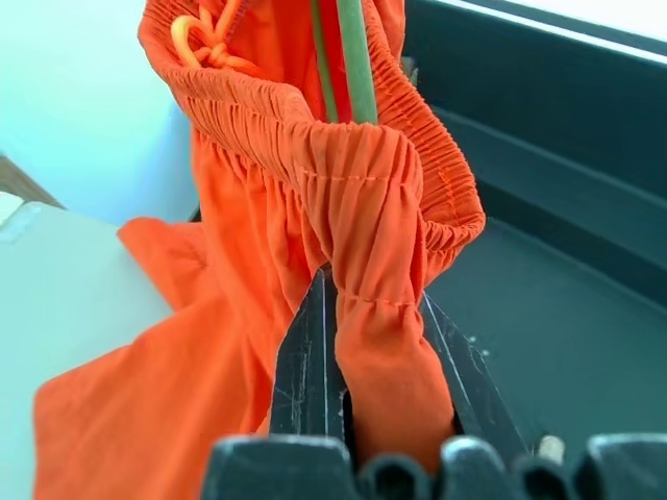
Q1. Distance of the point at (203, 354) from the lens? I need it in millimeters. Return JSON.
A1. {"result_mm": 241}

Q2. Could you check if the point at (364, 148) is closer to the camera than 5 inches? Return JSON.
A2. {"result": true}

